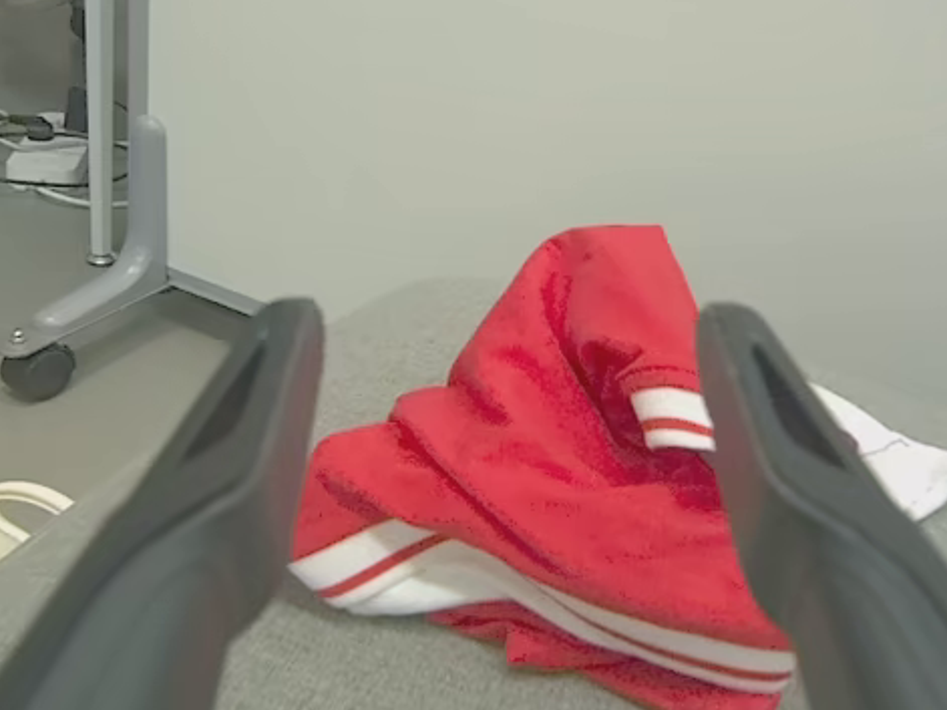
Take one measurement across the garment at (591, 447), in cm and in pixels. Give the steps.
True size ≈ 15.2 cm
Endpoints: (518, 666), (663, 233)
Size in the image = √((663 − 518)² + (666 − 233)²) = 457 px
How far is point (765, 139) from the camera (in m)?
0.785
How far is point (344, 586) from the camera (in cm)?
30.1
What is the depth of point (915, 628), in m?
0.067
